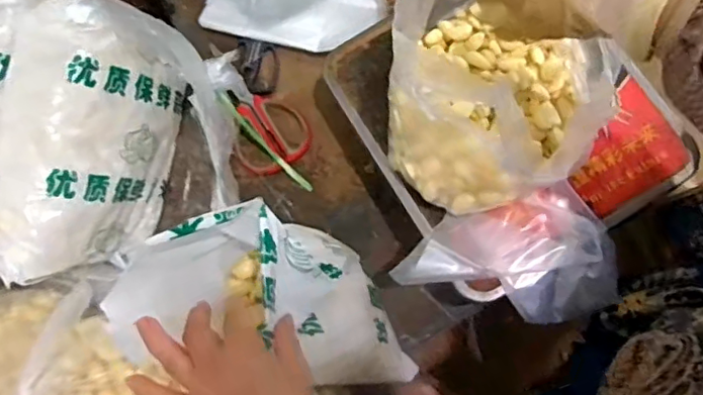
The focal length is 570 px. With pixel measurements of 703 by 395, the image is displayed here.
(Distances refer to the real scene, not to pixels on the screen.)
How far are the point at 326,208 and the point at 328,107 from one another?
0.439 feet

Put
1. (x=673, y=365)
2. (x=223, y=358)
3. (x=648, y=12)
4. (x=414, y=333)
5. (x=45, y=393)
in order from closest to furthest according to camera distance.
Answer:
(x=648, y=12)
(x=223, y=358)
(x=673, y=365)
(x=45, y=393)
(x=414, y=333)

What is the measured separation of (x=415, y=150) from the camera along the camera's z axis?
0.572 m

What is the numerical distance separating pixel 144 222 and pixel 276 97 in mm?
225

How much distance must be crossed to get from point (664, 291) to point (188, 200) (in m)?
0.552

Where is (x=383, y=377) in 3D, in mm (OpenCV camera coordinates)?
(36, 196, 619)

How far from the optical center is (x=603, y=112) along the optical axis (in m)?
0.557

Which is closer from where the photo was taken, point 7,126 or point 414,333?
point 7,126

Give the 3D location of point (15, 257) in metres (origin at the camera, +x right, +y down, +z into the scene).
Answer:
(-0.313, 0.056, 0.565)

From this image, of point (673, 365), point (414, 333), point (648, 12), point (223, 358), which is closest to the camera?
point (648, 12)

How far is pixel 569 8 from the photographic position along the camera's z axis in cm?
35.9

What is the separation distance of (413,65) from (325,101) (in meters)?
0.269

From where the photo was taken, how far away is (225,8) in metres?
0.773

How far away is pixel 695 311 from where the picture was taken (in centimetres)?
47.8

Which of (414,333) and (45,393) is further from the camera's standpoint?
(414,333)

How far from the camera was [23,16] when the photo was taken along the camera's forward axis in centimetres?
58.1

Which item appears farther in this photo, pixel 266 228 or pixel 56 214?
pixel 56 214

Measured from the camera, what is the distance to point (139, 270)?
0.540 m

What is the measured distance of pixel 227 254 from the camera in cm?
60.0

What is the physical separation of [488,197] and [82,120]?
413 mm

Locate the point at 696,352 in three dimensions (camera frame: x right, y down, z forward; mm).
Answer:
(287, 129, 449)

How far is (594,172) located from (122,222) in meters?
0.533

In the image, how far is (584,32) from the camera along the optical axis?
1.212 feet
